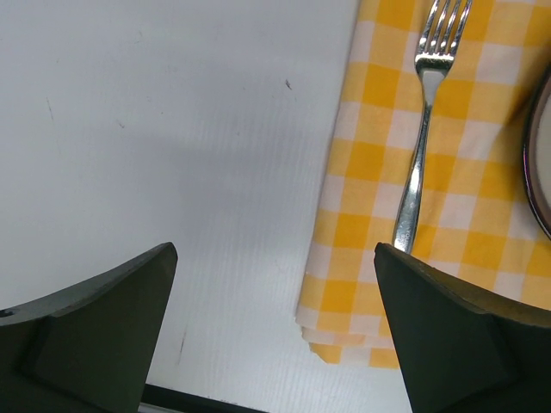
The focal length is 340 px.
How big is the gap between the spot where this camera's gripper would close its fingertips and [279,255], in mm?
111

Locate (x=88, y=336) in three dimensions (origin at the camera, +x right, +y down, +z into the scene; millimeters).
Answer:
(-46, 31, 82)

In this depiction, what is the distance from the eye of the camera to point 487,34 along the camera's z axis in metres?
0.22

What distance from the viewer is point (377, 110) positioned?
22.9 cm

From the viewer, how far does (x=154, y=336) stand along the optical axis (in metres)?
0.13

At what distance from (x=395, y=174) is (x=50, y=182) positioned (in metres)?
0.26

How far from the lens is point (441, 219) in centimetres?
24.1

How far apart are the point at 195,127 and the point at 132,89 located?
5.5 cm

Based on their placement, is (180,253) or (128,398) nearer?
(128,398)

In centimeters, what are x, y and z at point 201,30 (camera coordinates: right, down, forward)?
(-5.3, -12.7, 23.5)

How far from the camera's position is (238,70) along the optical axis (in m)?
0.24

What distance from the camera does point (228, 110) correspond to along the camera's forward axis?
24.3 cm

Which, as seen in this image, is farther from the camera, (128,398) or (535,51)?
(535,51)

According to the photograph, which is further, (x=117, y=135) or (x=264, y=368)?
(x=264, y=368)

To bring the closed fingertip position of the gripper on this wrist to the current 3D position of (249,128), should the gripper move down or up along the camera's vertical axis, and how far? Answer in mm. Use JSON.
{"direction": "up", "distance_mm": 77}

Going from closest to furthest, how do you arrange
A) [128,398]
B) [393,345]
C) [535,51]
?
[128,398], [535,51], [393,345]

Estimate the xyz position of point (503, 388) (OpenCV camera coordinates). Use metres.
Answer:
(0.045, 0.035, 0.066)

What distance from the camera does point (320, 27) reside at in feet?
0.75

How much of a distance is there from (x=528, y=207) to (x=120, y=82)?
0.30m

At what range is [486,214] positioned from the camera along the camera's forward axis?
0.24 metres

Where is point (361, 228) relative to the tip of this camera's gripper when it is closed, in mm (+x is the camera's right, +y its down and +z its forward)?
(63, -5, 96)

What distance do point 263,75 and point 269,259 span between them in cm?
13.5

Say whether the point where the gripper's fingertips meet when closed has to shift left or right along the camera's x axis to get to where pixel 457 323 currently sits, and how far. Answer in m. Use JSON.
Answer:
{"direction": "right", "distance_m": 0.046}

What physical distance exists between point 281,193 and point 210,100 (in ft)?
0.28

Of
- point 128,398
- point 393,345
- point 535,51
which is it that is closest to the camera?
point 128,398

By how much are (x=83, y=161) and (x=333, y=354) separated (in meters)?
0.25

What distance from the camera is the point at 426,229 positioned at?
0.797 feet
